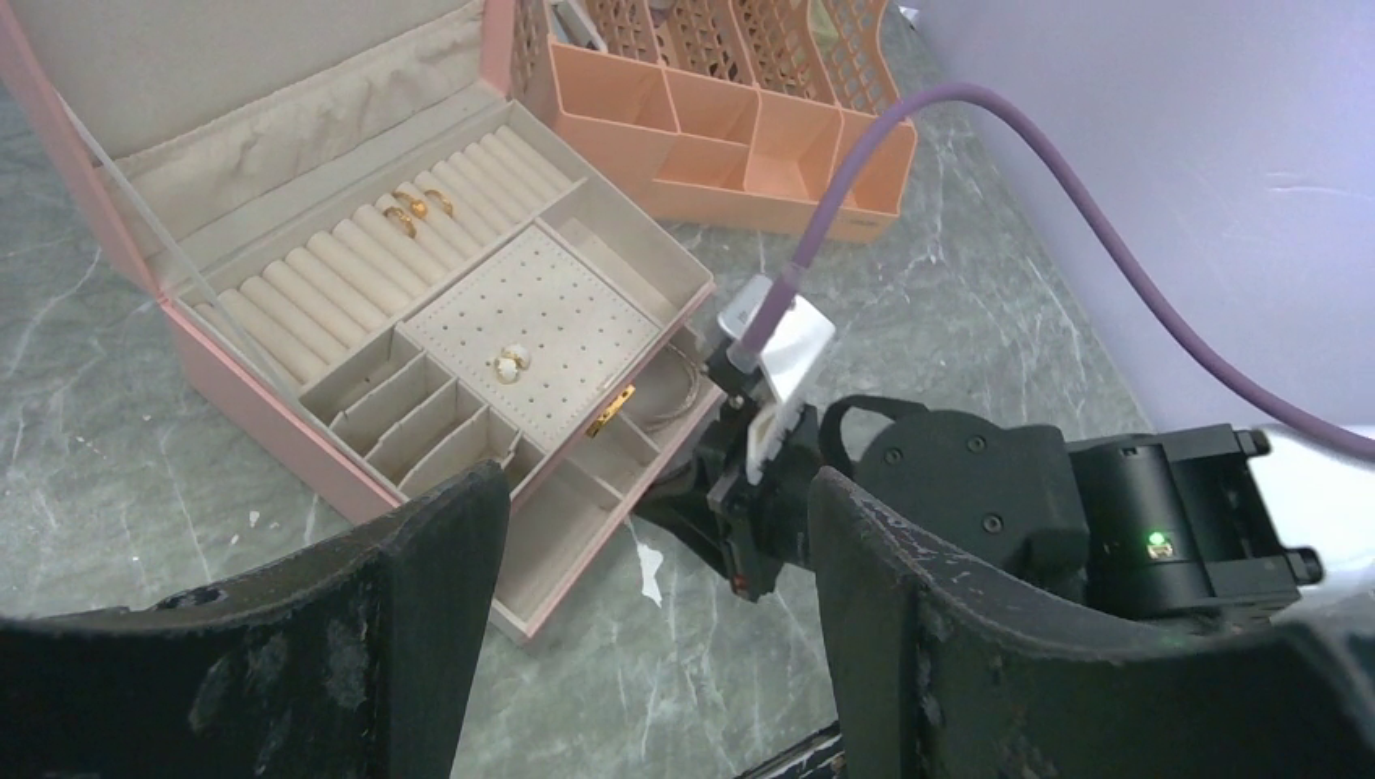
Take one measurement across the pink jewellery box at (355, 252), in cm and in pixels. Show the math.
True span: about 23.6 cm
Edge pixels: (187, 376), (535, 120)
Span in the image = sqrt((535 - 187)^2 + (376 - 120)^2) = 432 px
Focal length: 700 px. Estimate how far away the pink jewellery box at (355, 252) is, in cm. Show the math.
Depth = focal length * true span / span in the image = 700 * 23.6 / 432 = 38.2 cm
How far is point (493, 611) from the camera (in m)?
0.34
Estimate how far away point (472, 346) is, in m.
0.35
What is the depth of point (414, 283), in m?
0.36
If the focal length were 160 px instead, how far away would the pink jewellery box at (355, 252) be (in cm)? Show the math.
Depth = focal length * true span / span in the image = 160 * 23.6 / 432 = 8.7 cm
